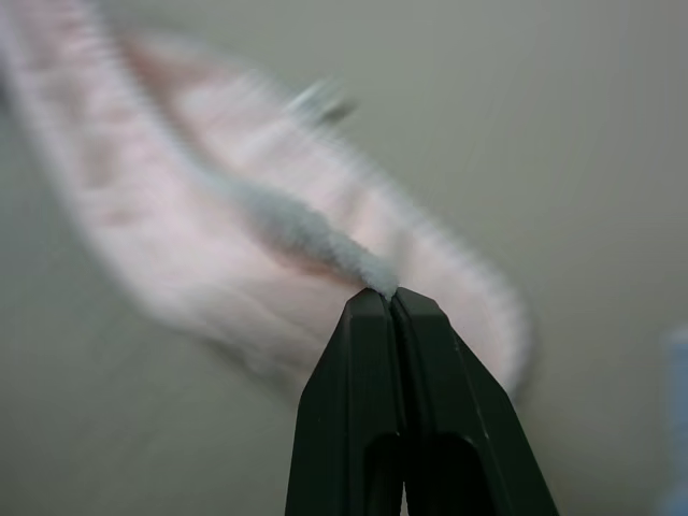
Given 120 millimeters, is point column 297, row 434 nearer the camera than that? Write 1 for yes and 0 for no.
1
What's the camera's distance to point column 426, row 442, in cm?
6.0 centimeters.
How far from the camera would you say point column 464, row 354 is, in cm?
7.2 centimeters.
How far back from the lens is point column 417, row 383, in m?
0.065 meters.
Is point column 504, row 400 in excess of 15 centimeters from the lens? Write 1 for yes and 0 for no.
0
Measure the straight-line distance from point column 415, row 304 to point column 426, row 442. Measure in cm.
2.8 centimeters.
